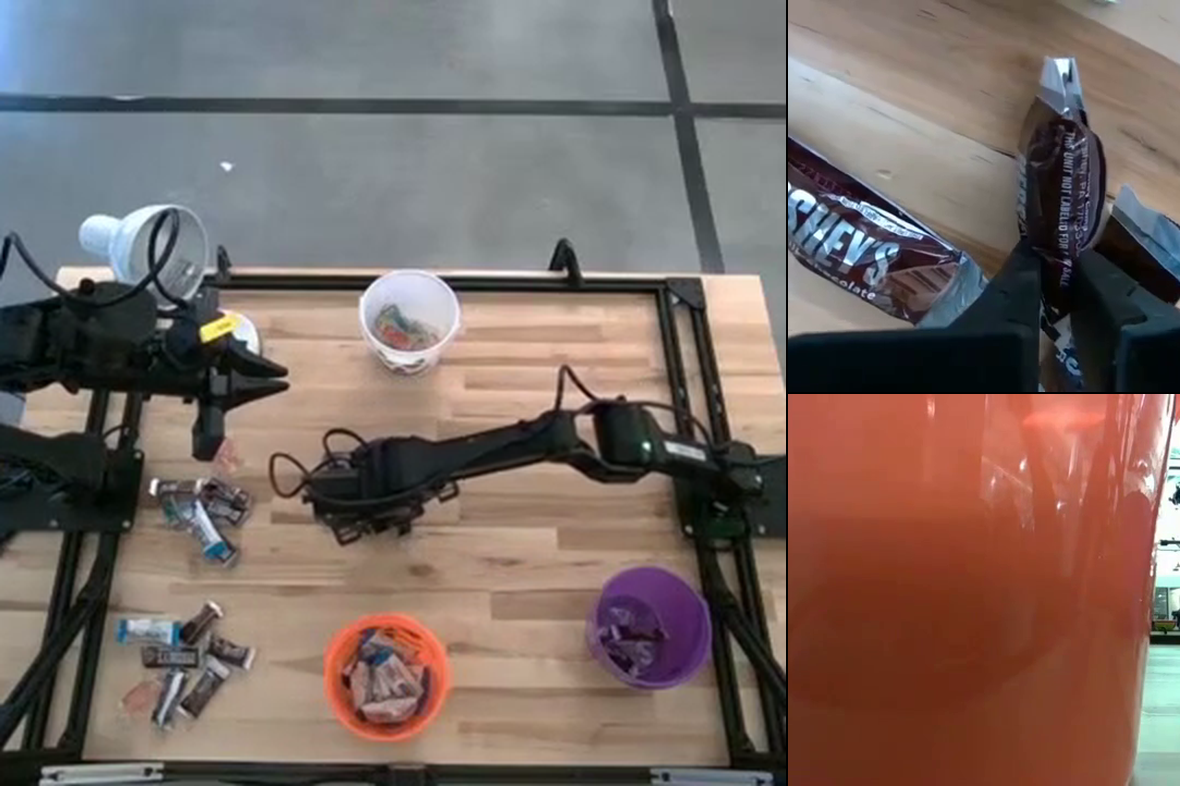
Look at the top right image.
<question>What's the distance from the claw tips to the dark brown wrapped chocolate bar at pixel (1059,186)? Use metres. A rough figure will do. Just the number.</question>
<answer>0.03</answer>
